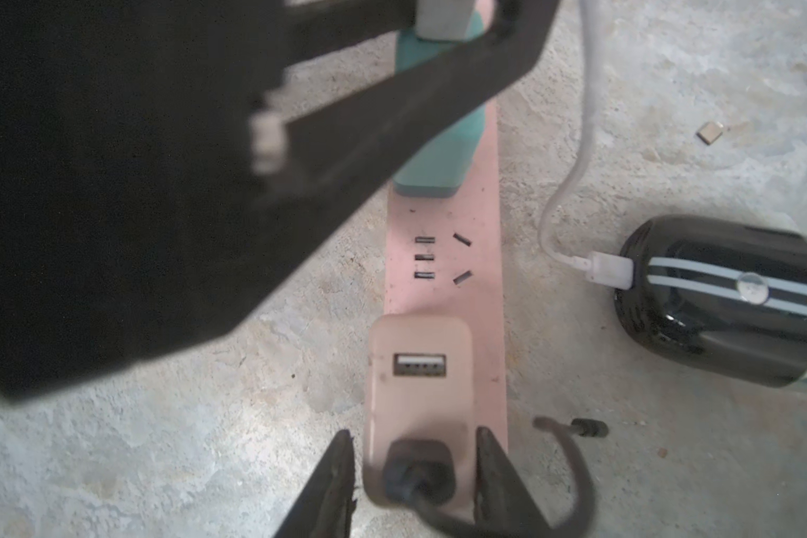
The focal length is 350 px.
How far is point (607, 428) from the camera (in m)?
0.145
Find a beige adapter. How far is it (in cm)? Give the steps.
Position in the image: (418, 402)
Opposite edges: (366, 410), (474, 414)
Size in the image = √((474 - 366)² + (414 - 410)²) = 108 px
Physical size ≈ 2.5 cm
Depth = focal length · physical size / size in the image = 350 · 2.5 / 108 = 8.1 cm
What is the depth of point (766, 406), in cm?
14.6
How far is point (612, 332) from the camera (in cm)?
15.4
